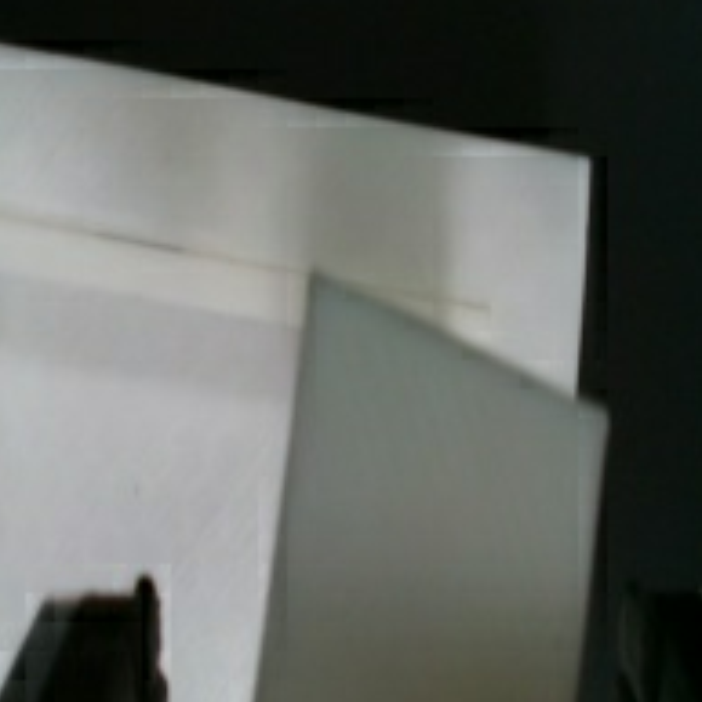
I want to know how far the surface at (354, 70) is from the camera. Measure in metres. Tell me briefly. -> Maybe 0.148 m.
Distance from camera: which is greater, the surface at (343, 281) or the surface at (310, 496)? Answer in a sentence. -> The surface at (343, 281) is the farther one.
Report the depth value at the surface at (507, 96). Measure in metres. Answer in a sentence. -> I'd say 0.150 m.
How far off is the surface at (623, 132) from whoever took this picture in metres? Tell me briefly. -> 0.151 m, roughly.
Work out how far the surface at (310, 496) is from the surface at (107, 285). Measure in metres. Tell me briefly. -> approx 0.058 m
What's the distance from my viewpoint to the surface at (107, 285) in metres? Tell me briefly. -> Roughly 0.124 m from the viewpoint.
